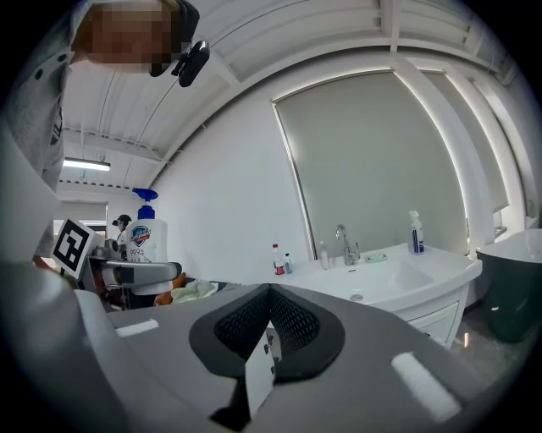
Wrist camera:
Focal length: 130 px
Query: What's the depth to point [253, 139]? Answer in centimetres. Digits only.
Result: 110
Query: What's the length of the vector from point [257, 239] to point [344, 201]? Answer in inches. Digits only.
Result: 30
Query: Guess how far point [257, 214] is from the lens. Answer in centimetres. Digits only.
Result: 105
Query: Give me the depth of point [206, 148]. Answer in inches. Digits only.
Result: 55
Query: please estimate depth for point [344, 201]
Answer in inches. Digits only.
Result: 36
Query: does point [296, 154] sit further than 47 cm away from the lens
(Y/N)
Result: Y
